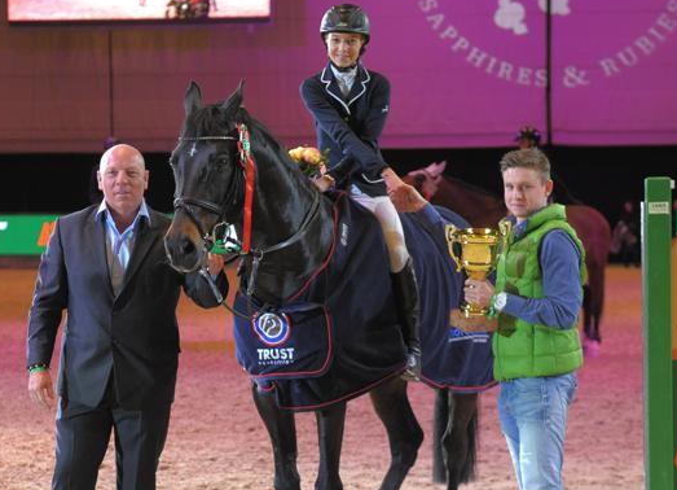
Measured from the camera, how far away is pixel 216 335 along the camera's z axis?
87.5 ft

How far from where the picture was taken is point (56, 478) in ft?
31.1

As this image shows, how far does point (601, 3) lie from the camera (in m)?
38.7

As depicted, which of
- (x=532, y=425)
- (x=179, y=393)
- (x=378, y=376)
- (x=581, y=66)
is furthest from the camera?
(x=581, y=66)

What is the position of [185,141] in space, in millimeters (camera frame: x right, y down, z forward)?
(-498, -335, 8770)

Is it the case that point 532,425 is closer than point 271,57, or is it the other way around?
point 532,425

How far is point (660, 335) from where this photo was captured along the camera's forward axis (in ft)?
28.3

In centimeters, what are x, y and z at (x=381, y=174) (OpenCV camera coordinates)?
(17, -28, 1051)

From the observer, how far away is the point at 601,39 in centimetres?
3887

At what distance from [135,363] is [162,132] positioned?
3166cm

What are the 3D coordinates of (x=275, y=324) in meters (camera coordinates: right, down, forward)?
(-0.23, 0.28, 9.58)

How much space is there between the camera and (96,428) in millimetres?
9538

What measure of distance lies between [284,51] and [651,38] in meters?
5.41

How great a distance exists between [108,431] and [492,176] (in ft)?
107

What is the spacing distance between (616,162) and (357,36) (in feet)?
103

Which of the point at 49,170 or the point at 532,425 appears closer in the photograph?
the point at 532,425

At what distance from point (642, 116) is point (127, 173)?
99.5ft

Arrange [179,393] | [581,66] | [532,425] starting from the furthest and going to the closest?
[581,66], [179,393], [532,425]

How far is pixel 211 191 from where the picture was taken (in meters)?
8.78

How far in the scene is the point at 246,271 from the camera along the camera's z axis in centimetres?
968

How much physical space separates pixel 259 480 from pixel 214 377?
7166mm

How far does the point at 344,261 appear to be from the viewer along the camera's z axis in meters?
9.92

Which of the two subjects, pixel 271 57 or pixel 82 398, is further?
pixel 271 57
